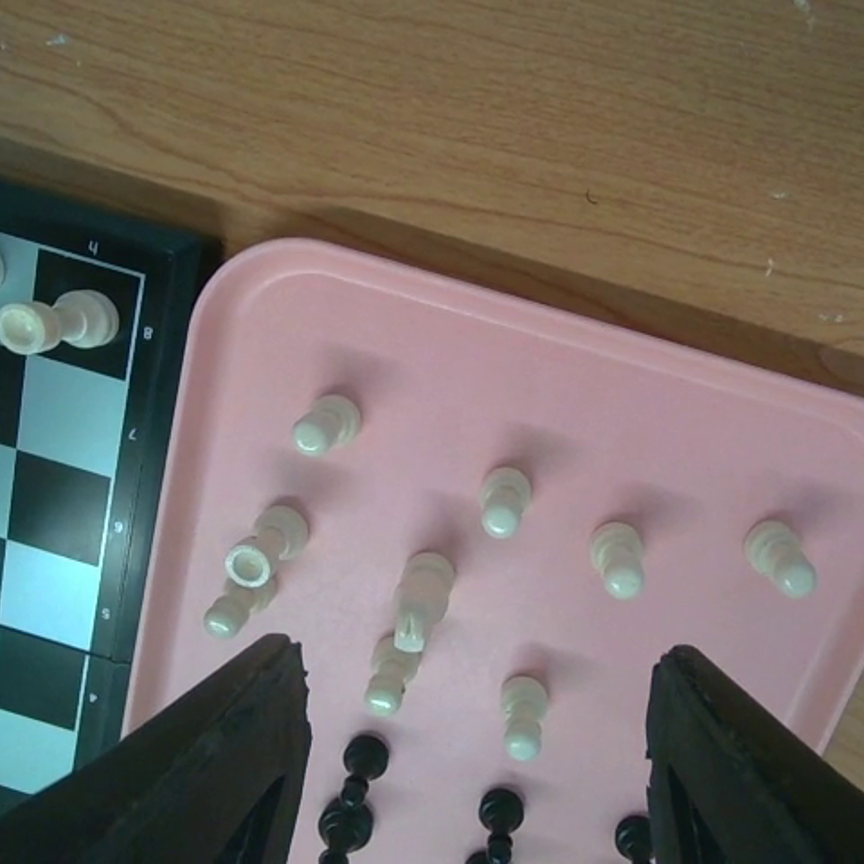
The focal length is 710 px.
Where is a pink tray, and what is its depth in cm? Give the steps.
Pixel: (693, 445)
Opposite edges: (163, 510), (842, 705)
Apparent span = √((842 − 163)² + (705 − 510)²) = 706 px
Physical span ≈ 22.0 cm
Depth = focal length × physical span ÷ apparent span = 710 × 22.0 ÷ 706 = 22.1 cm
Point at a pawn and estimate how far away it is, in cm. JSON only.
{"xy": [333, 422], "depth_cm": 20.4}
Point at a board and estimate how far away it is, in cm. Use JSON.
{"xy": [29, 454], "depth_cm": 21.8}
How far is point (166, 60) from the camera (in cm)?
20.2
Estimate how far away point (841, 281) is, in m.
0.198
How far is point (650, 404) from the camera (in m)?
0.209
